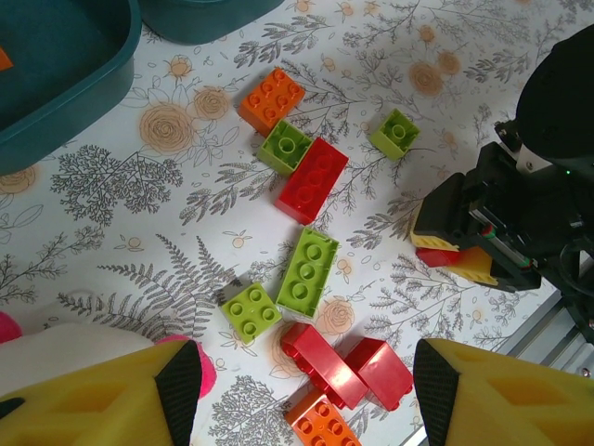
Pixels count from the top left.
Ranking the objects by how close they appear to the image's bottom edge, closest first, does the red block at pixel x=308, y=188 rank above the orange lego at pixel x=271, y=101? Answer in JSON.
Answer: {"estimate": "yes"}
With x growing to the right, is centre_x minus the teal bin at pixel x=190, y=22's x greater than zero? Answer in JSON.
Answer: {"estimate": "yes"}
